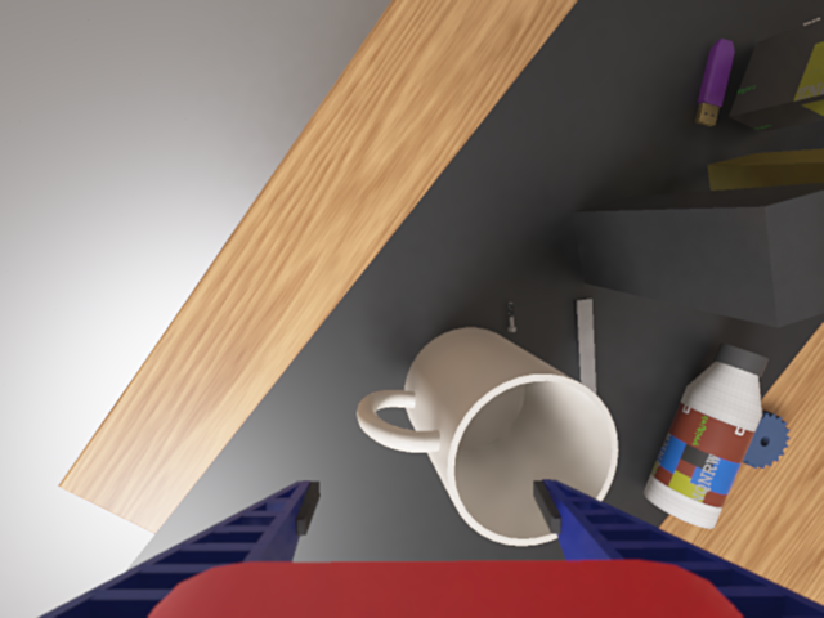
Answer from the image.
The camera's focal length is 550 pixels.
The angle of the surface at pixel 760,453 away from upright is 89 degrees.
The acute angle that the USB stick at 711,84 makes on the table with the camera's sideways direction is 80 degrees.
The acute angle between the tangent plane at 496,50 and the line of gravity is 90 degrees.
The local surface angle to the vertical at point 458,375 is 0 degrees.
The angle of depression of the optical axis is 76 degrees.
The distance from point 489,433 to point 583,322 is 4 inches.
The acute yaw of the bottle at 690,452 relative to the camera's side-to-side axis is 70 degrees.
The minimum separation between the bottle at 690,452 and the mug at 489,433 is 4 inches.
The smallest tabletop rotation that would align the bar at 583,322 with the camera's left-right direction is 84 degrees.
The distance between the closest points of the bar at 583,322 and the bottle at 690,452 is 2 inches.
